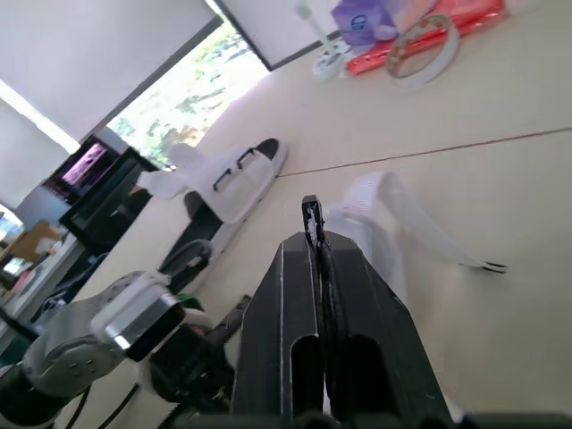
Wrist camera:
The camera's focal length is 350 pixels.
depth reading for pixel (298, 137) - 0.507 m.
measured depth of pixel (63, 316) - 0.293 m.
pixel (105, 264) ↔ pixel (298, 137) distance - 0.517 m.
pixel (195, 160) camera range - 0.514 m.
